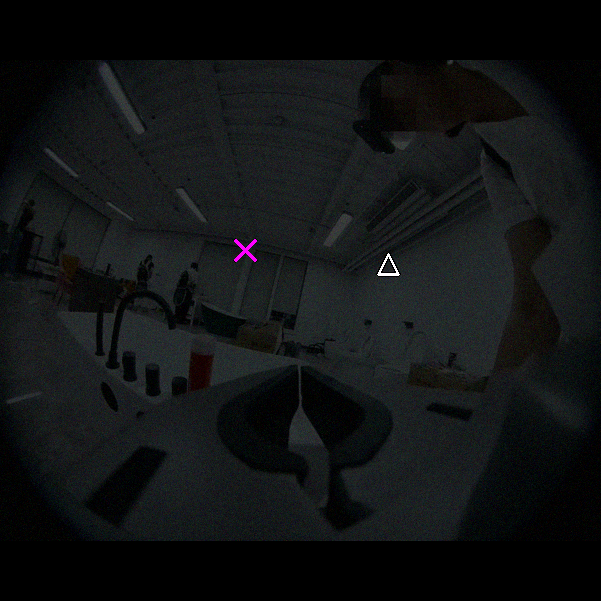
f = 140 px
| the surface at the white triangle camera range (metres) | 2.88 |
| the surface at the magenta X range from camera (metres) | 4.22 |
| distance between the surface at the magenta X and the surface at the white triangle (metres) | 4.01 |
